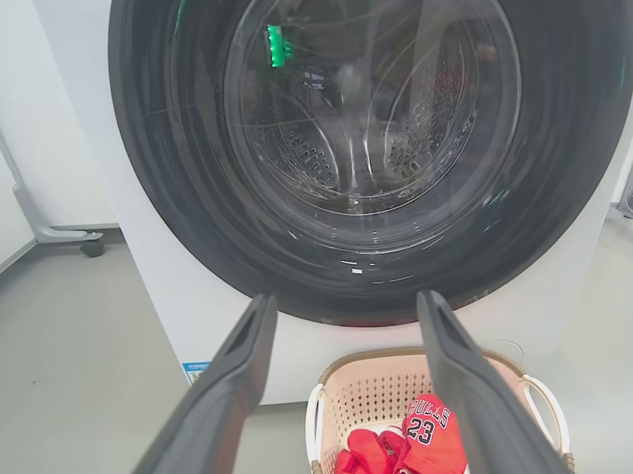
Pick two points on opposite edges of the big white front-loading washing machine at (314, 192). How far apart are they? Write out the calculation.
True size ≈ 56.4 cm
Opposite edges: (110, 192), (612, 192)
Size in pixels = 612 - 110 = 502 px
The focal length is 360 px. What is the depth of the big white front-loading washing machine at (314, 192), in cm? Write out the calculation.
Depth = focal length × true size / size in pixels = 360 × 56.4 / 502 = 40.4 cm
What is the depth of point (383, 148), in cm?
41.8
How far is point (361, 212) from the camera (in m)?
0.45
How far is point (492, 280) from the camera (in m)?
0.41
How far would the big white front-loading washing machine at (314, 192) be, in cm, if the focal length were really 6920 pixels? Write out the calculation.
Depth = focal length × true size / size in pixels = 6920 × 56.4 / 502 = 777.5 cm
